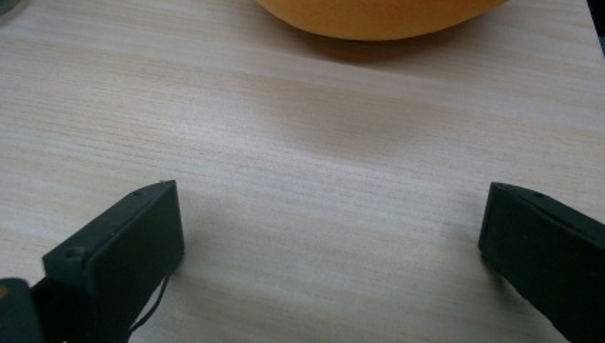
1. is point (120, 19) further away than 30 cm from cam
no
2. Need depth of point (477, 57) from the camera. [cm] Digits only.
13.7
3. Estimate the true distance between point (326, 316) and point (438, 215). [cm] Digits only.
5.0
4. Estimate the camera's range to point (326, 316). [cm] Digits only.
9.0
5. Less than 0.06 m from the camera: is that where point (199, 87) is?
no
